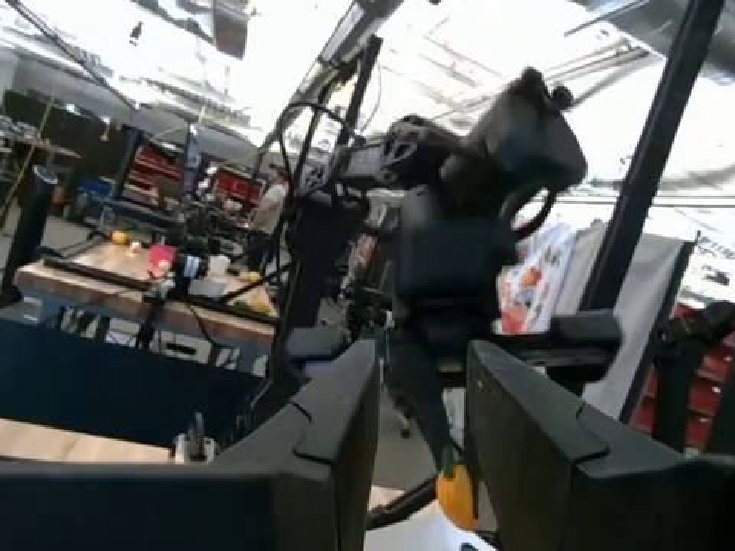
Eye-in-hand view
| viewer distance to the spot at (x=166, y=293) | 156.1 centimetres. |
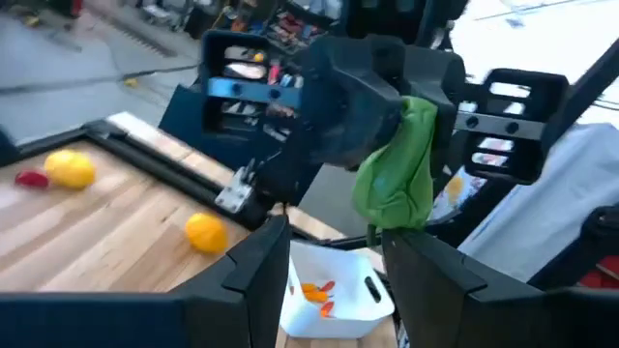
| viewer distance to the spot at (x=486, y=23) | 423.5 centimetres. |
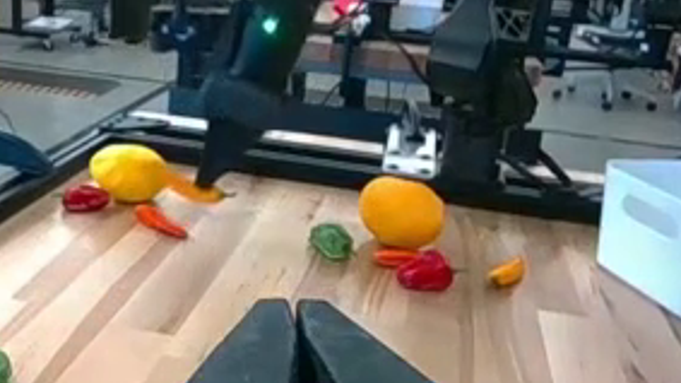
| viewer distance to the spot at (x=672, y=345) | 54.1 centimetres. |
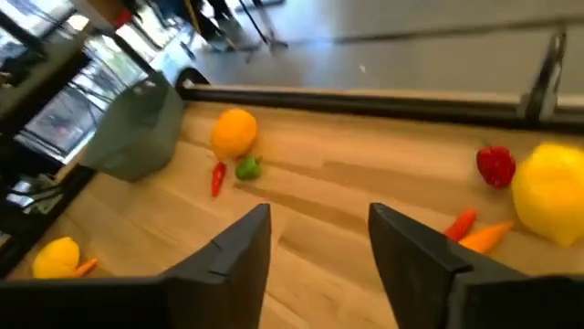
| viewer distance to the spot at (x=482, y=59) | 145.8 centimetres. |
